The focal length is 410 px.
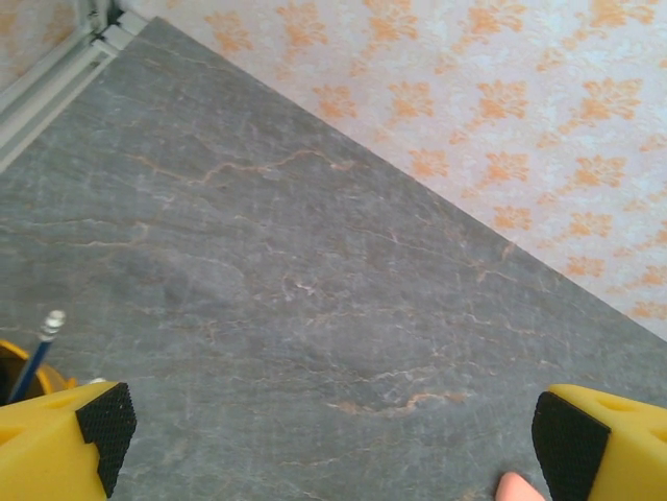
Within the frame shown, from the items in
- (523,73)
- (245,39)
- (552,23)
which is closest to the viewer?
(552,23)

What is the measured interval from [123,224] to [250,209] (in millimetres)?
125

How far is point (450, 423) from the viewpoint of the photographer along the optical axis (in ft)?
1.486

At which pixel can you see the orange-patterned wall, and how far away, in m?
(521, 125), 0.442 m

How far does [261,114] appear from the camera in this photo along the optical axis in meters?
0.489

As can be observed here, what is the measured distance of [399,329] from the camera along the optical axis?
467 millimetres

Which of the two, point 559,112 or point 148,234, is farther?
point 559,112

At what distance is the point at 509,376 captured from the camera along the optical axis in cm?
51.0

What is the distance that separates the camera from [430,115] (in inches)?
18.46

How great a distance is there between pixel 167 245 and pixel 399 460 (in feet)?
1.033

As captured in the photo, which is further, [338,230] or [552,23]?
[338,230]

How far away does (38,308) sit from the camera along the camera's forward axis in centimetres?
33.1

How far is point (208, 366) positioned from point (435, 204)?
1.175 ft

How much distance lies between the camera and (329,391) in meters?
0.409

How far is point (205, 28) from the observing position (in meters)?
0.472

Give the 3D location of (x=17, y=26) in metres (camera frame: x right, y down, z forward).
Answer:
(-0.304, -0.219, 0.397)

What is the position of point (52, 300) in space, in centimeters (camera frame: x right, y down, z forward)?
(-22.9, 4.0, 33.7)

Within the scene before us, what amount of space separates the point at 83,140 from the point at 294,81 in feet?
0.786
